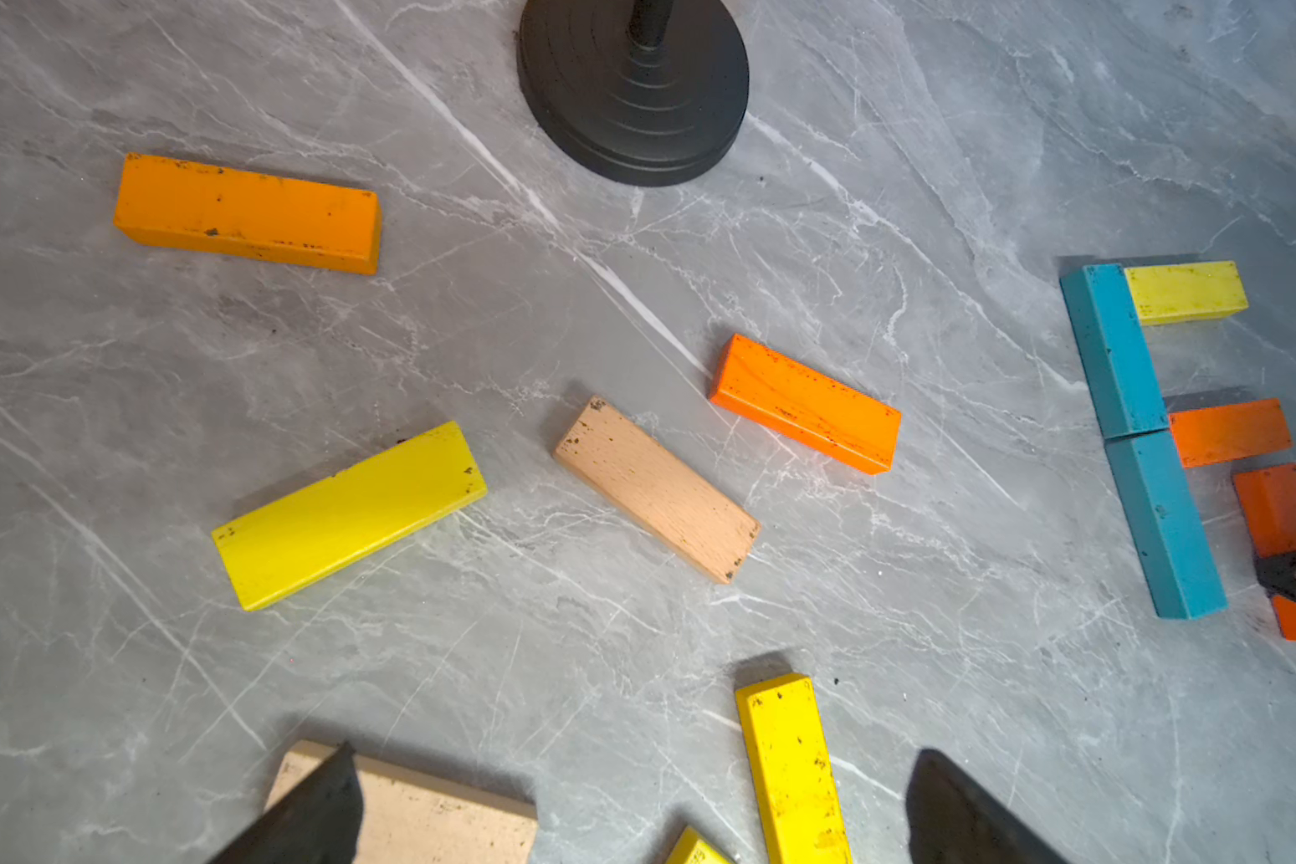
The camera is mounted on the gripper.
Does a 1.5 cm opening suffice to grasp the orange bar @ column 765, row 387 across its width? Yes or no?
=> No.
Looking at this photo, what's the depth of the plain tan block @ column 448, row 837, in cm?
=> 19.3 cm.
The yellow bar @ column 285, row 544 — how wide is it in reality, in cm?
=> 2.9 cm.
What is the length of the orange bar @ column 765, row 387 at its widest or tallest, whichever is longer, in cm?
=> 9.0 cm.
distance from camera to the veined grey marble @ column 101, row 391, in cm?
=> 20.6 cm.
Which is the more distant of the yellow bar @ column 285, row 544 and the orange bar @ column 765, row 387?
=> The orange bar.
